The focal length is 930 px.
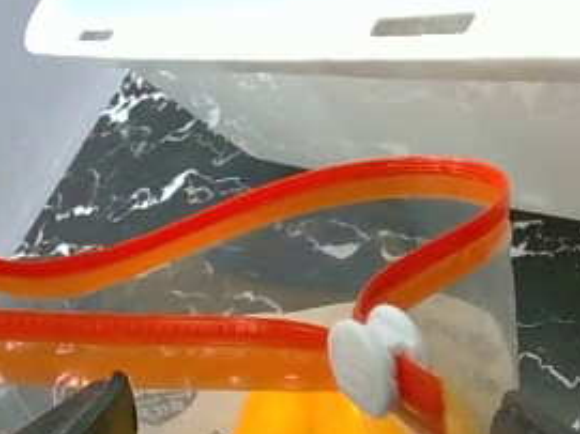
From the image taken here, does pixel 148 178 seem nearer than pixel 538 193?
No

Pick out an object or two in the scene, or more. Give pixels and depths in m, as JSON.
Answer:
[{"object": "slider", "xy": [373, 362], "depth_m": 0.137}, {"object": "zipper", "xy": [73, 330], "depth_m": 0.159}]

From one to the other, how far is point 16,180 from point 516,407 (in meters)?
0.672

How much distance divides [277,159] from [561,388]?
0.219 m

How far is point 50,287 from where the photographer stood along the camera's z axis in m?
0.205

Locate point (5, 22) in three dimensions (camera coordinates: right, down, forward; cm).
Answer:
(-22.1, -15.0, 74.4)

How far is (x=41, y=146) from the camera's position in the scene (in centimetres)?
76.4

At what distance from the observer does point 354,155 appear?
41.1 cm

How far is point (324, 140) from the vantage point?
409mm

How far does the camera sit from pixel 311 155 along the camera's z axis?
437 mm

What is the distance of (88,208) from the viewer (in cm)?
68.3

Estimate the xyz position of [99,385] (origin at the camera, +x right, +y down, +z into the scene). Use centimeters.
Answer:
(-3.0, 2.6, 14.3)

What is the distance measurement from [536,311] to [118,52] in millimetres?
194

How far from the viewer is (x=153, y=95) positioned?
2.351 ft

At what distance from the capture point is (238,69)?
31.1 centimetres

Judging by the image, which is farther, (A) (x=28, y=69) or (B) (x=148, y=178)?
(A) (x=28, y=69)

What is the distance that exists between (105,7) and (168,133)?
18.3 centimetres

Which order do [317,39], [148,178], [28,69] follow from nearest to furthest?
1. [317,39]
2. [148,178]
3. [28,69]
